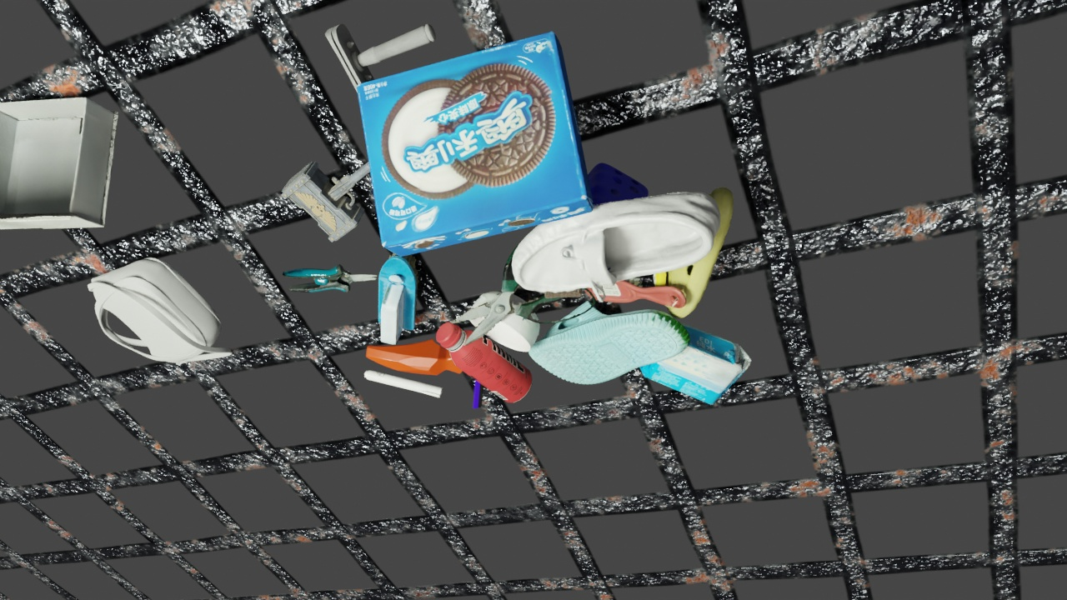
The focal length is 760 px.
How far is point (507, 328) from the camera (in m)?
1.076
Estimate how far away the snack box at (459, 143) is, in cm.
85.7
